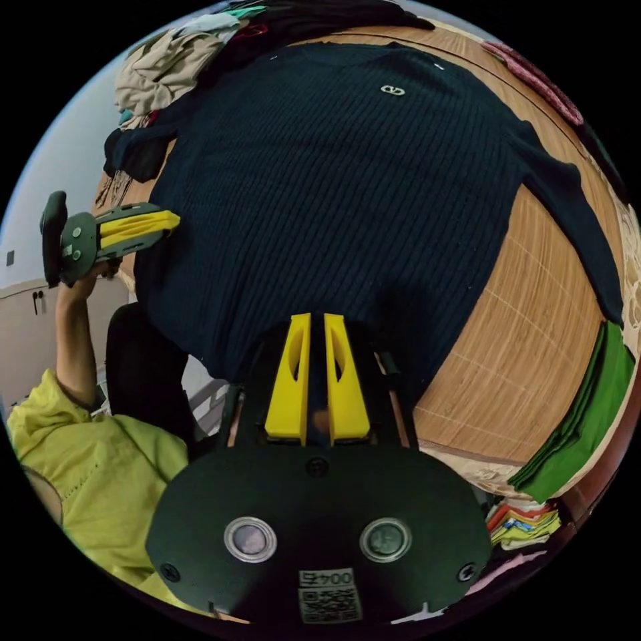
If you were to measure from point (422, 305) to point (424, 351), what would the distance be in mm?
58

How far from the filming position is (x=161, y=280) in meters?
0.31

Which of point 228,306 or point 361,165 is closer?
point 361,165

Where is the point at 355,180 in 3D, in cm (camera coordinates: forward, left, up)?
(20.0, -5.0, 18.8)

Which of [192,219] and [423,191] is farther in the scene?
[192,219]

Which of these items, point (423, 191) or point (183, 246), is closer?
point (423, 191)

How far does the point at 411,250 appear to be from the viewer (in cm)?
19.8

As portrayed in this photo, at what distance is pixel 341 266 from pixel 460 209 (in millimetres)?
178

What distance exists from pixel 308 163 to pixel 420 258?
0.20 meters

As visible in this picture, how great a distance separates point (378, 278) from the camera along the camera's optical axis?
0.21m

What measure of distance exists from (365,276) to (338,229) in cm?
7.0

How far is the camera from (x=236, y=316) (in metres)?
0.27

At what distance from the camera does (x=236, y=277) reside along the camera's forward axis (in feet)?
0.84

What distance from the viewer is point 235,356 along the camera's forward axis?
283 mm

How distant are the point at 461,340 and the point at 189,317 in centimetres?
43.9

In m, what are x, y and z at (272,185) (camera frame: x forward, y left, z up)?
(0.226, 0.067, 0.204)

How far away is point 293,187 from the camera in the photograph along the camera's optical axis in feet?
0.72

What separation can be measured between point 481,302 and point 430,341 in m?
0.09

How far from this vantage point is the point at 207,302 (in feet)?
0.91

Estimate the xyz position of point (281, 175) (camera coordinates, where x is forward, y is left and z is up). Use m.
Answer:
(0.220, 0.053, 0.218)

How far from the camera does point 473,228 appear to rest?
0.17m
